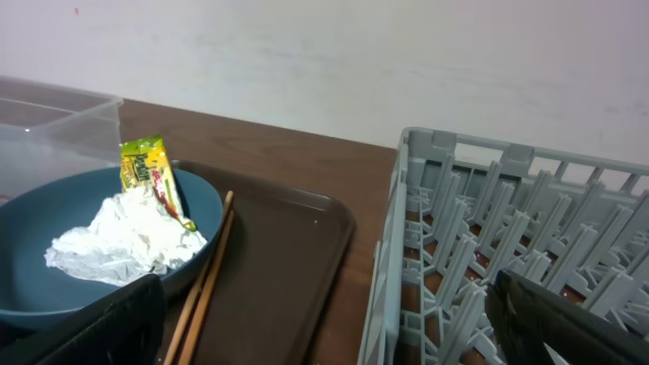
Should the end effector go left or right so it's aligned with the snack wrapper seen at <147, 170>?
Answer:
Left!
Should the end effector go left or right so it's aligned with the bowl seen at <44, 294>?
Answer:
Left!
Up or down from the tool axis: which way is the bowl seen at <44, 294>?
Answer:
Move the gripper down.
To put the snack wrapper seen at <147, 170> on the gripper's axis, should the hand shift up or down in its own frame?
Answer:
It's down in the gripper's frame.
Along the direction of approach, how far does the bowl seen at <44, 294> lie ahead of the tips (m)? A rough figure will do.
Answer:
Approximately 0.13 metres.
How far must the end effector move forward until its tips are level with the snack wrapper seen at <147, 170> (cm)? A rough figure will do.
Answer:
Something like 26 centimetres.
